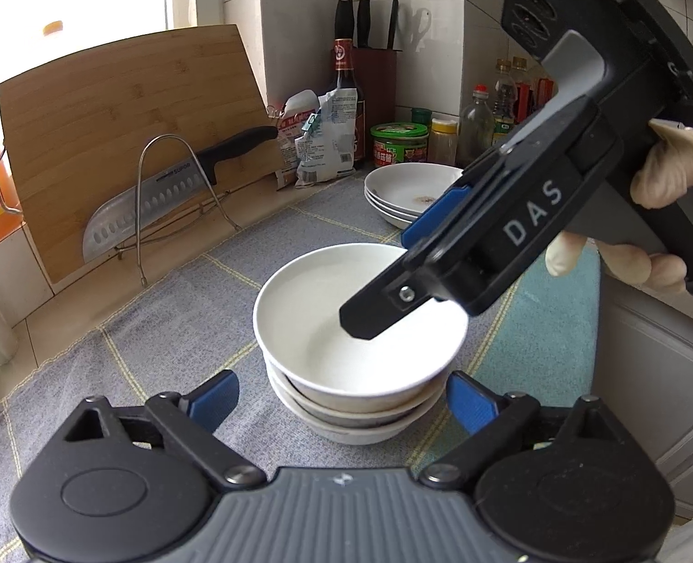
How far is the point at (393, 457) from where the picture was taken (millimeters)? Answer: 193 millimeters
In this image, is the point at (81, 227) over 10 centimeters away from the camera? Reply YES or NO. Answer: YES
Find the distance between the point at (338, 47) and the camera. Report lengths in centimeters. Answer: 47 centimeters
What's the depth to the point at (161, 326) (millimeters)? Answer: 283 millimeters
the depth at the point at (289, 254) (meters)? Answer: 0.38 meters
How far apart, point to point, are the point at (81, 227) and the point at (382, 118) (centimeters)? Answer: 54 centimeters
